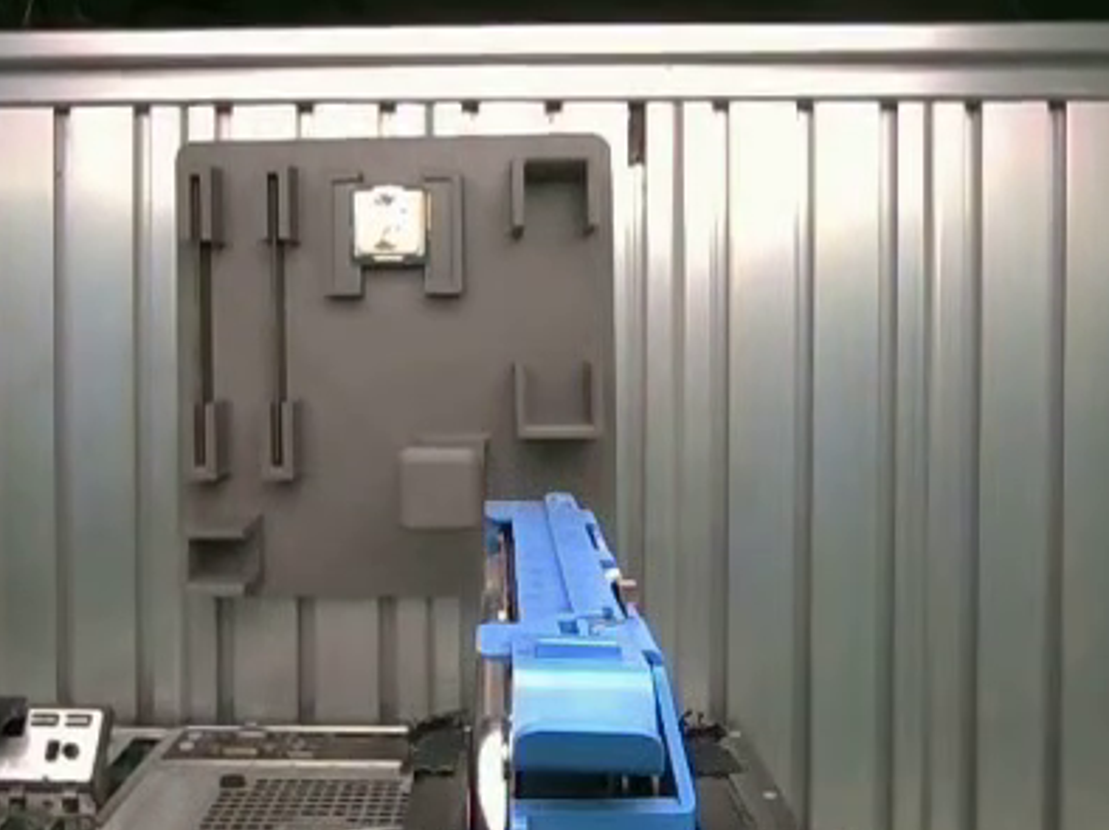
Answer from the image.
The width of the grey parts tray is 0.21 m.
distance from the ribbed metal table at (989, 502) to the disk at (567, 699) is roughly 0.46 m
